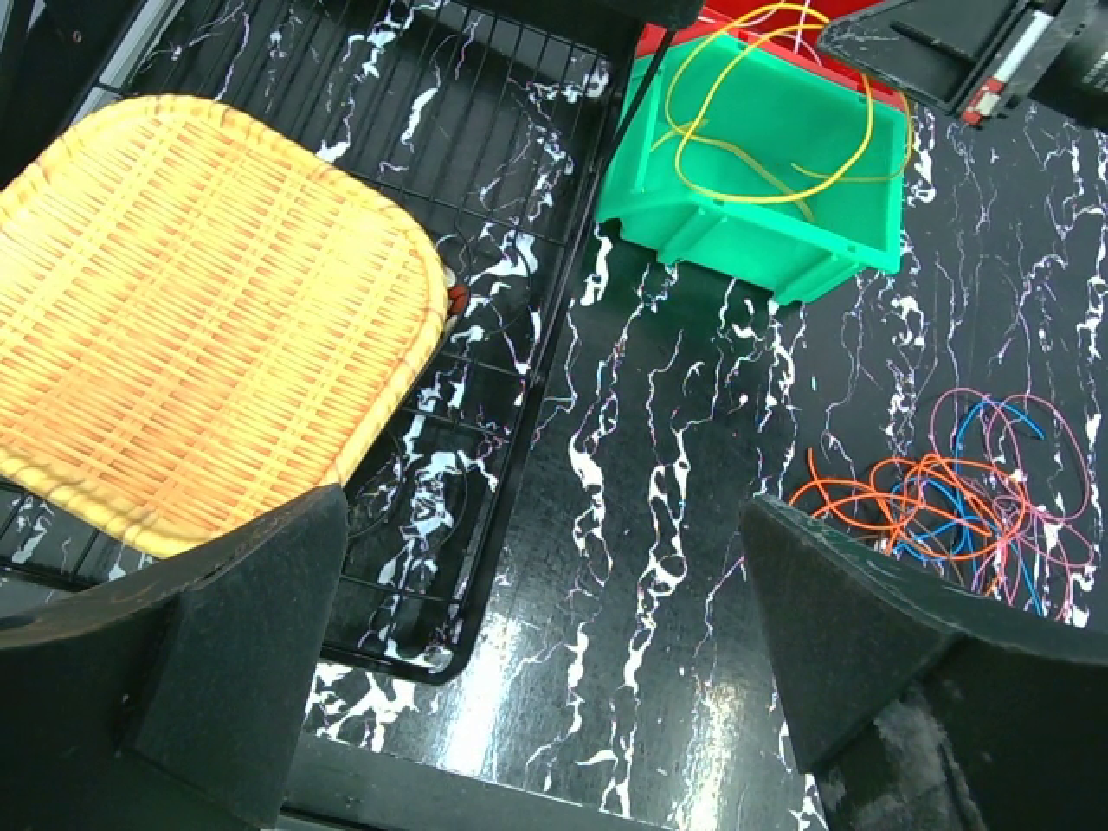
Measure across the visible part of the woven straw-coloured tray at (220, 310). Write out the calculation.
True size ≈ 19.9 cm
Edges: (74, 513), (293, 144)
Size in the image = sqrt((293 - 74)^2 + (513 - 144)^2) = 429 px
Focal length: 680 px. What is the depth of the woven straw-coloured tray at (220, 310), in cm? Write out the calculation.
Distance from the camera = focal length * true size / size in the image = 680 * 19.9 / 429 = 31.5 cm
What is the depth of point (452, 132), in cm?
42.7
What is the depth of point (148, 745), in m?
0.079
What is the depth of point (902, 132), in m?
0.431
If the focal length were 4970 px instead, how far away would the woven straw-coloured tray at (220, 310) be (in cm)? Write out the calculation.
Distance from the camera = focal length * true size / size in the image = 4970 * 19.9 / 429 = 230.5 cm
